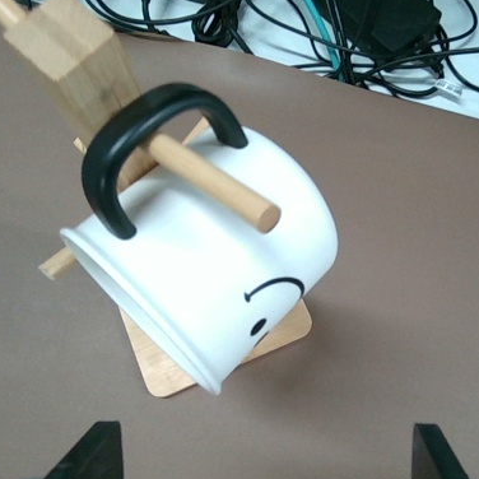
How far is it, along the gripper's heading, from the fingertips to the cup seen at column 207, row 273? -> 17 mm.
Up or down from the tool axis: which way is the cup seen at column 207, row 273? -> Up.
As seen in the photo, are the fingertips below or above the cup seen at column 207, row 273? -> Below.
